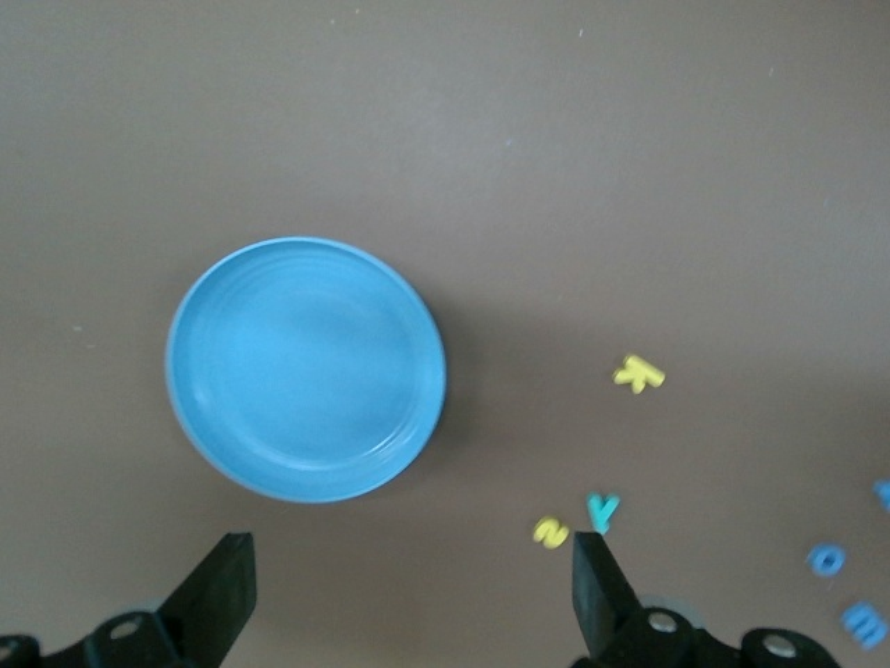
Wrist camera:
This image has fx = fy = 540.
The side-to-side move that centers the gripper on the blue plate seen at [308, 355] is 96 mm left.
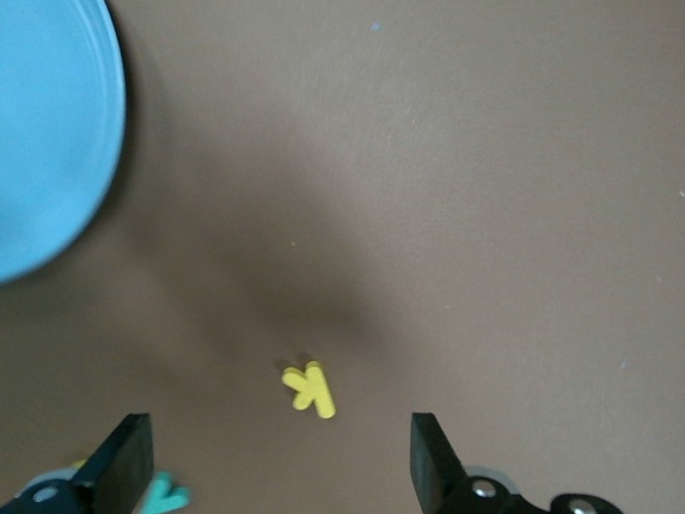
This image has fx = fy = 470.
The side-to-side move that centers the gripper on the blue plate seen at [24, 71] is 133 mm left.
